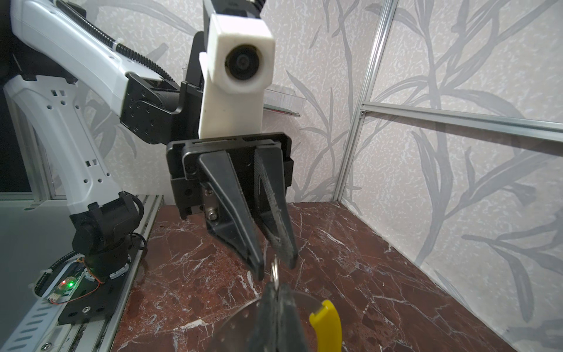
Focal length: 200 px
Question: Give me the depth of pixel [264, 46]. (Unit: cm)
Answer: Measured from the camera, pixel [264, 46] is 11.2 centimetres away.

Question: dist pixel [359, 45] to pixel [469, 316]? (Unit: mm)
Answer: Going straight from pixel [359, 45] to pixel [469, 316] covers 811 millimetres.

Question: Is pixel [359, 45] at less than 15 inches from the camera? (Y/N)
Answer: N

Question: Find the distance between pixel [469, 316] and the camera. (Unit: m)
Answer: The distance from the camera to pixel [469, 316] is 0.442 metres.

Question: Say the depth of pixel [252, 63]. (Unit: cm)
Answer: In camera coordinates, pixel [252, 63] has a depth of 11.9 centimetres.

